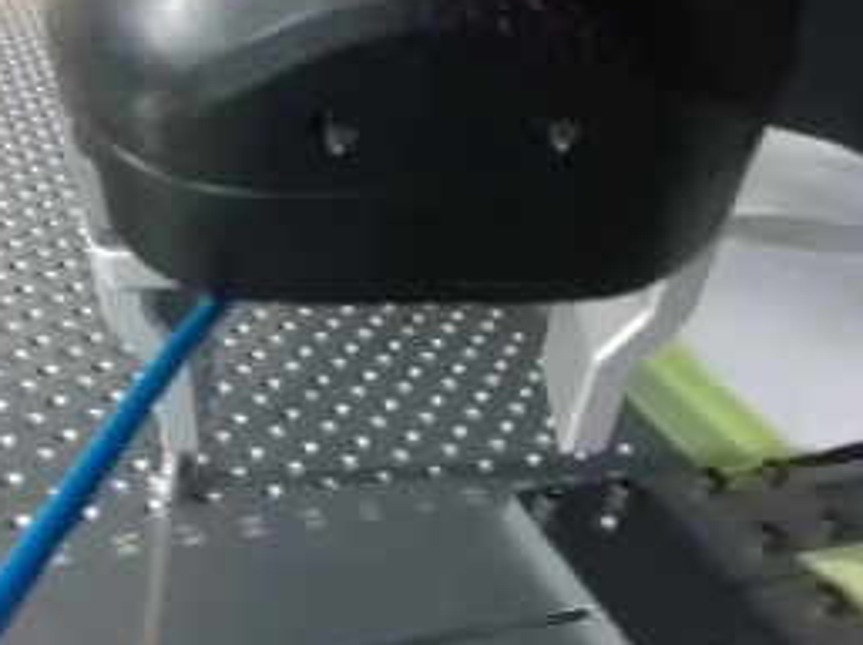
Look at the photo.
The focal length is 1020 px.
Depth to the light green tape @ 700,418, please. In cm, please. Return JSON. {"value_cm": 40.8}
